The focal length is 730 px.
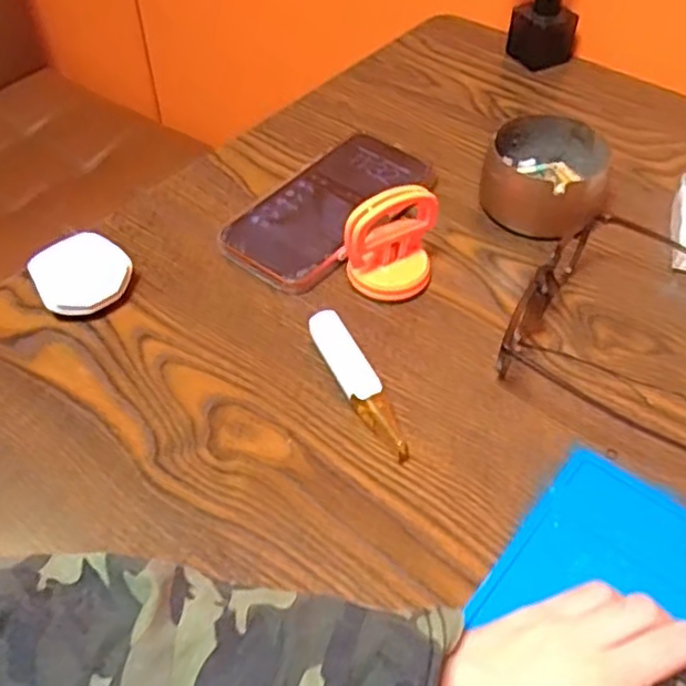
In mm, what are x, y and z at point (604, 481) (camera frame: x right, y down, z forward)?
(139, 74, 389)

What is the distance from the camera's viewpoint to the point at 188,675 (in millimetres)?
268

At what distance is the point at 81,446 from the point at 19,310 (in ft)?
0.389

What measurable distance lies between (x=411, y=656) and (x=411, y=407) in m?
0.172

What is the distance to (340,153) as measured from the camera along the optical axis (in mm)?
562

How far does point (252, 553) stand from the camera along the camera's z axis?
363 millimetres

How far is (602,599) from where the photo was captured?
12.26 inches

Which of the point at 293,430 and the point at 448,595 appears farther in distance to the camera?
the point at 293,430

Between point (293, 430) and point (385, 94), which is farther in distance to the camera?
point (385, 94)

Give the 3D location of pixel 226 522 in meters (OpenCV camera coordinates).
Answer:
(-0.060, 0.092, 0.376)

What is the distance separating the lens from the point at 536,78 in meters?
0.677

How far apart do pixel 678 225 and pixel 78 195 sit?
869 mm

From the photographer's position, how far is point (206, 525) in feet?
1.230

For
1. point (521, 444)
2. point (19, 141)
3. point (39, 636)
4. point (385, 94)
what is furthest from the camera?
point (19, 141)

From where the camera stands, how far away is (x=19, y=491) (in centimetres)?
38.6

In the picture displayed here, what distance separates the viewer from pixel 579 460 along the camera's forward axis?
1.304ft

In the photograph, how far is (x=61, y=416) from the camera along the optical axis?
1.370 ft

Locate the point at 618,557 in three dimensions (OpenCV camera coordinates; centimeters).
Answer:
(13.6, 10.6, 36.1)

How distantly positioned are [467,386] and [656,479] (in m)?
0.114

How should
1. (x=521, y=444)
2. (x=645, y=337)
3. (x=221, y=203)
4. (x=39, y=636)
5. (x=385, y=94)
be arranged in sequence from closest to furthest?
(x=39, y=636), (x=521, y=444), (x=645, y=337), (x=221, y=203), (x=385, y=94)

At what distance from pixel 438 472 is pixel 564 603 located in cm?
10.2

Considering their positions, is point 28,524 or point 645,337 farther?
point 645,337

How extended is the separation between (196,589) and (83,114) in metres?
1.035
